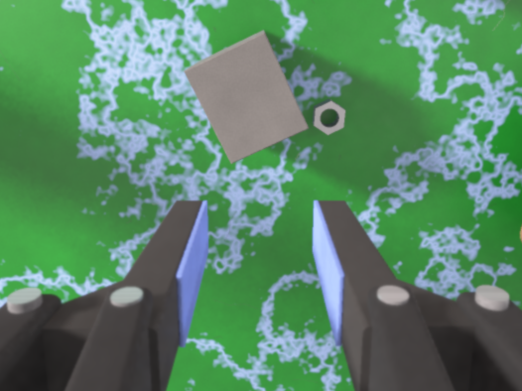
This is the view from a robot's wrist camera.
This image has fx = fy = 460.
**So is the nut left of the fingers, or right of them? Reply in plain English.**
Right, I think.

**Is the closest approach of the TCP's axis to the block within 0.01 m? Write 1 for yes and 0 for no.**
0

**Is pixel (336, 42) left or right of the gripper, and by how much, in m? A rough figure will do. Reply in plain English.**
I'd say 0.05 m to the right.

